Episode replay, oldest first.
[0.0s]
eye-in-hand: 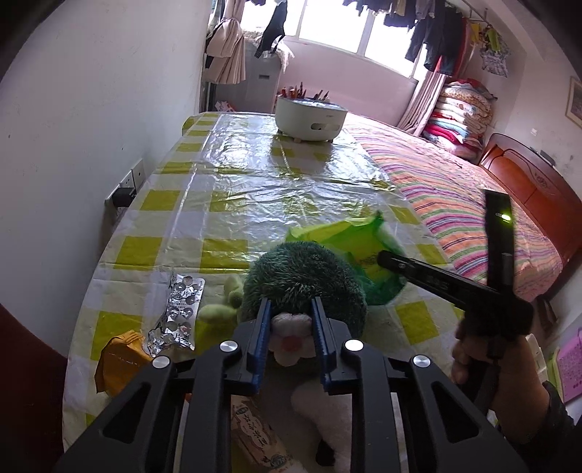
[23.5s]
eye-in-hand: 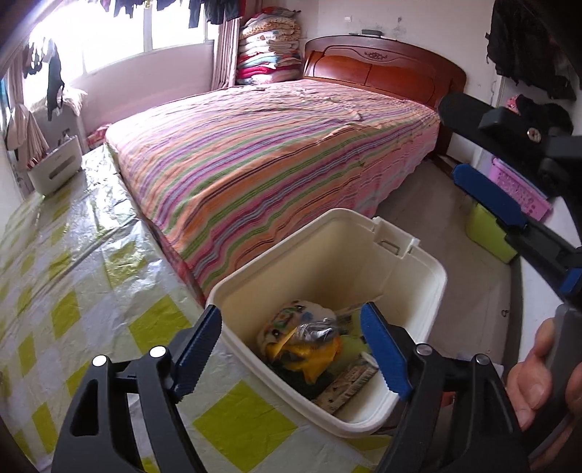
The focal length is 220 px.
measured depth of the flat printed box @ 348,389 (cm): 20
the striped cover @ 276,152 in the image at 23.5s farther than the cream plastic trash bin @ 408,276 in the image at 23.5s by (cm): 14
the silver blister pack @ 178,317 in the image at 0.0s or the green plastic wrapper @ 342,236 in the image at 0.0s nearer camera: silver blister pack
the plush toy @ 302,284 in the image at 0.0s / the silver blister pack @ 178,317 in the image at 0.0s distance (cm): 13
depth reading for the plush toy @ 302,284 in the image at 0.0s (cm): 13
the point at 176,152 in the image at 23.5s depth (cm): 41
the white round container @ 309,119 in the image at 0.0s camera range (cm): 52
